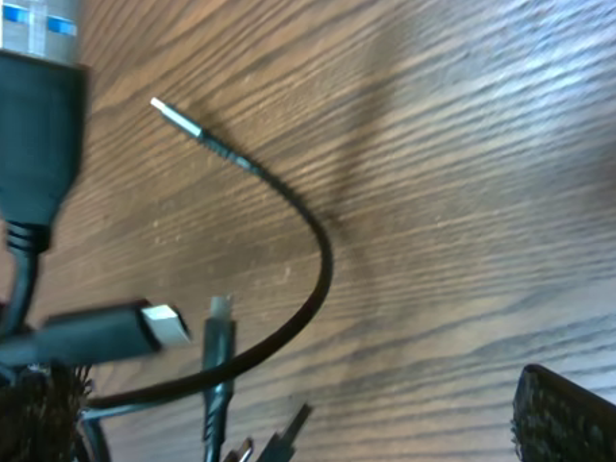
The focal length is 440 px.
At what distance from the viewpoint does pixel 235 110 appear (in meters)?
0.207

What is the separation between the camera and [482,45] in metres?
0.143

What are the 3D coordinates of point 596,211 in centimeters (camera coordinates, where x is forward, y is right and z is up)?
(13.8, 9.1, 0.6)

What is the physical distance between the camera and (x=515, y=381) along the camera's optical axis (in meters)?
0.167

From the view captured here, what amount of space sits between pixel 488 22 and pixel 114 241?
0.836 feet

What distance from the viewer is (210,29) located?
203 millimetres

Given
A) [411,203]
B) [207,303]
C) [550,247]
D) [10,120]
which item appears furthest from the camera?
[207,303]

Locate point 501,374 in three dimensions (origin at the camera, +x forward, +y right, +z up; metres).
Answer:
(0.169, 0.075, -0.055)

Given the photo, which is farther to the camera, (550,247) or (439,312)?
(439,312)

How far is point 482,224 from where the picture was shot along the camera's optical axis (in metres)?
0.158

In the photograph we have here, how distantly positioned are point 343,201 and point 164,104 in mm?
117

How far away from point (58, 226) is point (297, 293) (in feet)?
0.727

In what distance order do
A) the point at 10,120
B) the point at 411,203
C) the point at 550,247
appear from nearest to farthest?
1. the point at 10,120
2. the point at 550,247
3. the point at 411,203

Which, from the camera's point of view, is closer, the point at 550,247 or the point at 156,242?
the point at 550,247

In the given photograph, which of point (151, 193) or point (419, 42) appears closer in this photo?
point (419, 42)

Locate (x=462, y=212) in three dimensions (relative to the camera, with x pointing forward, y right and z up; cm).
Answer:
(16.1, 5.7, 0.7)

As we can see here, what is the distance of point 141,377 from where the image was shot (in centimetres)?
32.1

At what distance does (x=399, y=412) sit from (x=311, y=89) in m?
0.149

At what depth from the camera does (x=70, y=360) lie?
127mm

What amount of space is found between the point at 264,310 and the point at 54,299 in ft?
0.774

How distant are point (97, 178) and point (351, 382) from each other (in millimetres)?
206

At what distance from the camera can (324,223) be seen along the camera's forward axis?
0.642 ft

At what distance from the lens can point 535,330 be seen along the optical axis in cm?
15.8
